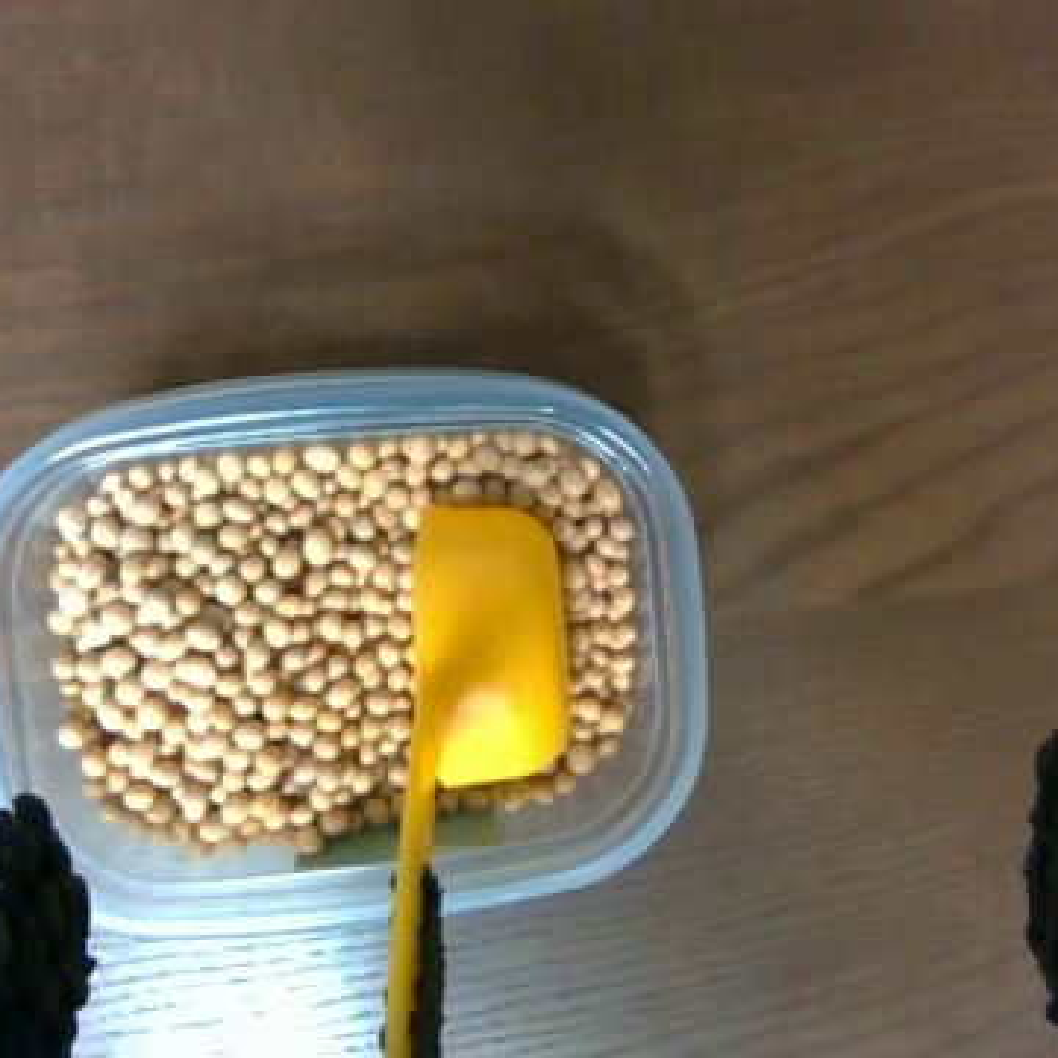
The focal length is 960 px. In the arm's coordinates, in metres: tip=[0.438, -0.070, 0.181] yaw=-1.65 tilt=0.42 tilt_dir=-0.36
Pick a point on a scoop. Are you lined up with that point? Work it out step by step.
Scoop: at (486, 589)
Spot straight below the gripper: (456, 671)
Gap right in the image ≈ 0.007 m
Gap up in the image ≈ 0.018 m
Image right, in the arm's axes = (cos(yaw), sin(yaw)) = (cos(-1.65), sin(-1.65)) = (-0.079, -0.997)
Image up, in the arm's axes = (-sin(yaw), cos(yaw)) = (0.997, -0.079)
Move = gap right · image right + gap up · image up = 0.007 · (-0.079, -0.997) + 0.018 · (0.997, -0.079) = (0.017, -0.008) m
Target = tip + move = (0.438, -0.070) + (0.017, -0.008) = (0.455, -0.078) m
Distance to move = √(0.017² + (-0.008)²) = 0.019 m
Lined up (within 0.02 m)? 0.019 < 0.02, so yes
